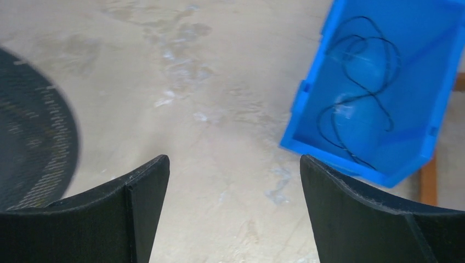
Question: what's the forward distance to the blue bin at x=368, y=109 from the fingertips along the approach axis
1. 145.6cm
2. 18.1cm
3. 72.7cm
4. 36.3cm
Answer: 2

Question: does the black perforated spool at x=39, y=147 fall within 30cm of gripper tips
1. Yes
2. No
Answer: 1

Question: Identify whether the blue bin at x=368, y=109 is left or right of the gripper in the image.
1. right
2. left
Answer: 1

